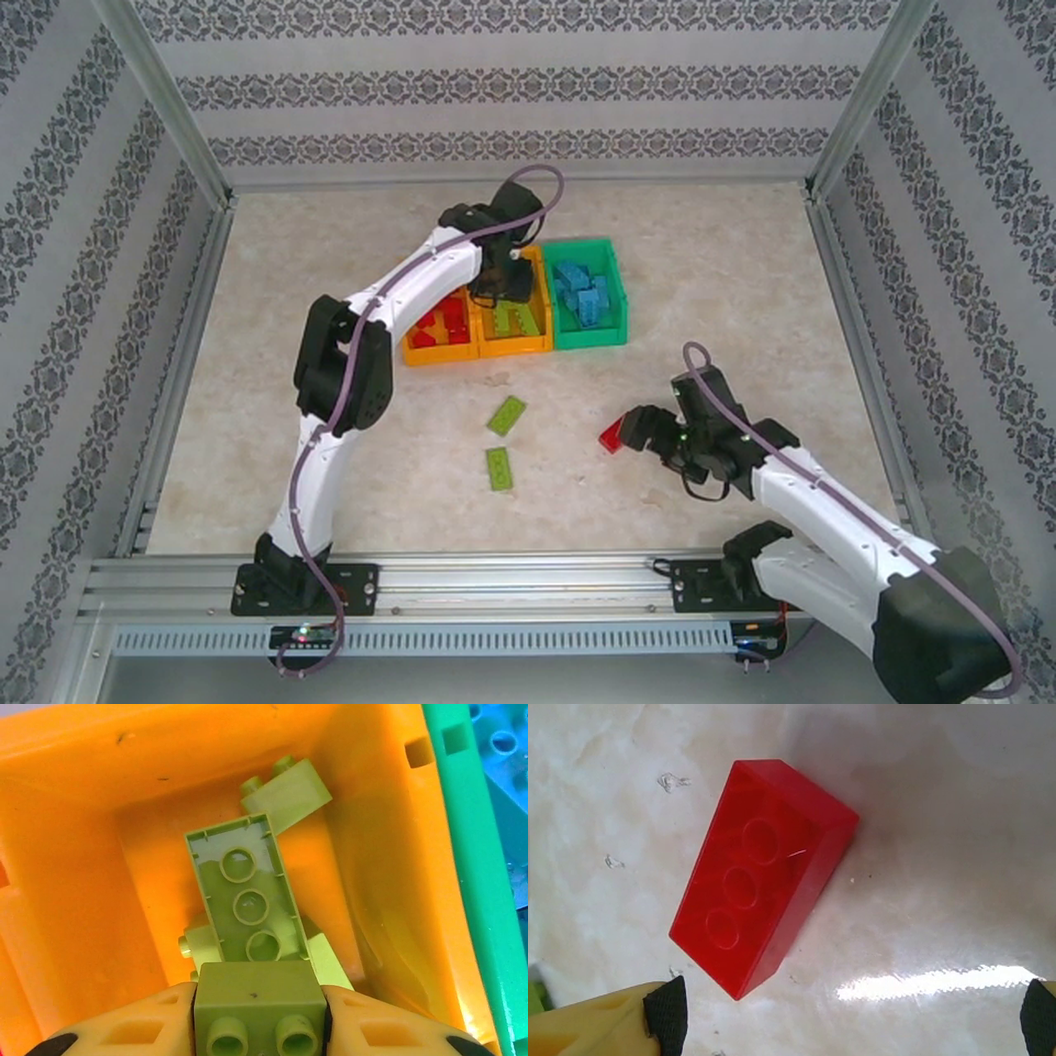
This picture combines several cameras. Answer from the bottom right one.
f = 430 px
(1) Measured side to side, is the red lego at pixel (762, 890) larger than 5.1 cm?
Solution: nope
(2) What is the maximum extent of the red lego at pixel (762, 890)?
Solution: 7 cm
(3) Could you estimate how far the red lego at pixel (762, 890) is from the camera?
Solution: 12 cm
